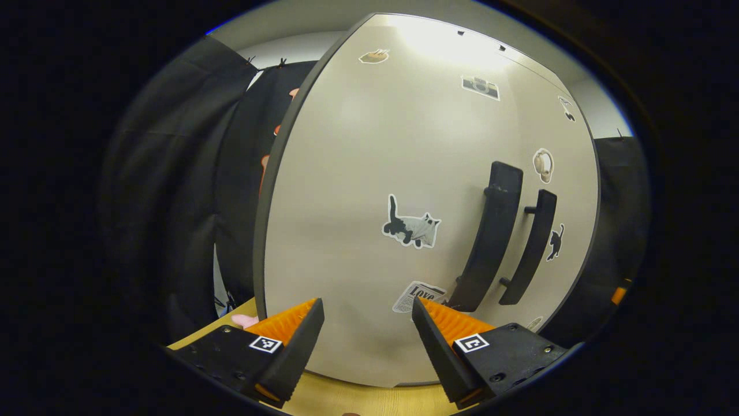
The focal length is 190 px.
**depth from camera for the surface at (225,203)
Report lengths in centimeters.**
Looks like 67.8 cm.

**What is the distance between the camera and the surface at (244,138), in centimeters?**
About 66.8 cm from the camera.

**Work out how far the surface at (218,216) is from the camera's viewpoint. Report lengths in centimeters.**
About 66.8 cm.

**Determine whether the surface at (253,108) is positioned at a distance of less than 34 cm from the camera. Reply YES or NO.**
NO

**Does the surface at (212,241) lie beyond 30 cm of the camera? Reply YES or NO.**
YES

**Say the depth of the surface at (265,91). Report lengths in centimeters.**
I'd estimate 66.5 cm.

